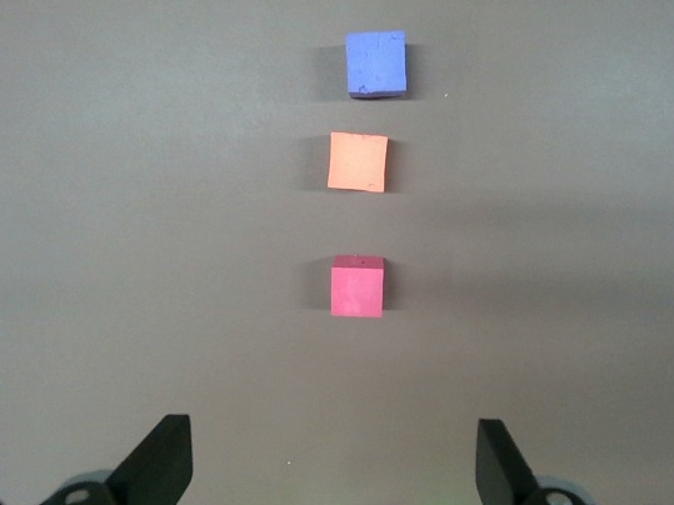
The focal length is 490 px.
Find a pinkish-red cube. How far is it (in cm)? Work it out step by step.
Location: (357, 275)
Opposite edges: (331, 286), (383, 286)
Apparent span = 383 − 331 = 52 px
Physical span ≈ 5.9 cm
Distance from the camera = focal length × physical span / apparent span = 490 × 5.9 / 52 = 55.6 cm
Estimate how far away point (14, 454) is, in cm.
69.1
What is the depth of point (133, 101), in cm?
57.3
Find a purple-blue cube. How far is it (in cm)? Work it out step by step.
Location: (377, 54)
Opposite edges: (375, 31), (377, 97)
Apparent span = √((377 − 375)² + (97 − 31)²) = 66 px
Physical span ≈ 6.5 cm
Distance from the camera = focal length × physical span / apparent span = 490 × 6.5 / 66 = 48.3 cm
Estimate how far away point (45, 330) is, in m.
0.65
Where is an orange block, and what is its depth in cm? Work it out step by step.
Location: (357, 169)
Opposite edges: (355, 189), (359, 134)
Apparent span = √((359 − 355)² + (189 − 134)²) = 55 px
Physical span ≈ 5.9 cm
Distance from the camera = focal length × physical span / apparent span = 490 × 5.9 / 55 = 52.6 cm
